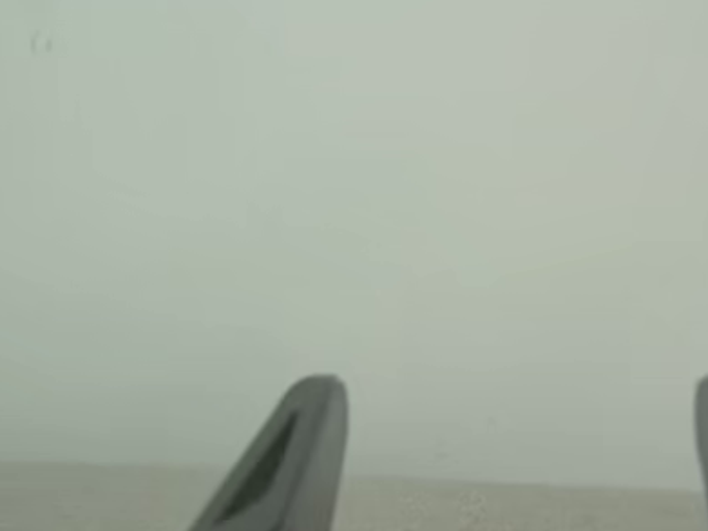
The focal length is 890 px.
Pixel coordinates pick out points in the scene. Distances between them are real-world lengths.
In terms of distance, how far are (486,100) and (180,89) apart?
0.720 feet

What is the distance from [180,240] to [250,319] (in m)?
0.08

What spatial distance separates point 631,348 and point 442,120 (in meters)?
0.21

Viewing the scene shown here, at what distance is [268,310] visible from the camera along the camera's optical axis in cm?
68.5

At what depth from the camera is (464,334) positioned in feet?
2.11

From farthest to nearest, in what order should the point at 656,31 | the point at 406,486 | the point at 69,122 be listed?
the point at 69,122 > the point at 656,31 > the point at 406,486

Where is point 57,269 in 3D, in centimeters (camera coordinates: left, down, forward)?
(22.6, 0.5, 73.2)

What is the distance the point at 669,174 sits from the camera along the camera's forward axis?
0.57 metres

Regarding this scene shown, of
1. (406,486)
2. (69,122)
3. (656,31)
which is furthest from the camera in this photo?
(69,122)

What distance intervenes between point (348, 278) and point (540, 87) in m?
0.19

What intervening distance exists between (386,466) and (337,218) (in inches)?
7.67

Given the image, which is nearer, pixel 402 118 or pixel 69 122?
pixel 402 118

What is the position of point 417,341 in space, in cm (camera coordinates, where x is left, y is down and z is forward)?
(-4.6, 5.6, 65.4)

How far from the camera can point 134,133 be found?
2.254 ft

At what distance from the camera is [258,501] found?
87mm

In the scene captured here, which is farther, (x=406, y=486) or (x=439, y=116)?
(x=439, y=116)

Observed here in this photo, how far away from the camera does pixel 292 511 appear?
0.09 metres

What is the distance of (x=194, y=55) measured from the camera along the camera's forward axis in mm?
660

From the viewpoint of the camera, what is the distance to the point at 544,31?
58.1 centimetres

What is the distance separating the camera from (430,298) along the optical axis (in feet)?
2.11

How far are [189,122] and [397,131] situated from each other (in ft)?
0.50

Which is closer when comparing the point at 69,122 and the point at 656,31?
the point at 656,31

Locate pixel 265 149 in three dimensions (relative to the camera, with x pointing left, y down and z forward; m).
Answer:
(0.061, -0.081, 0.658)
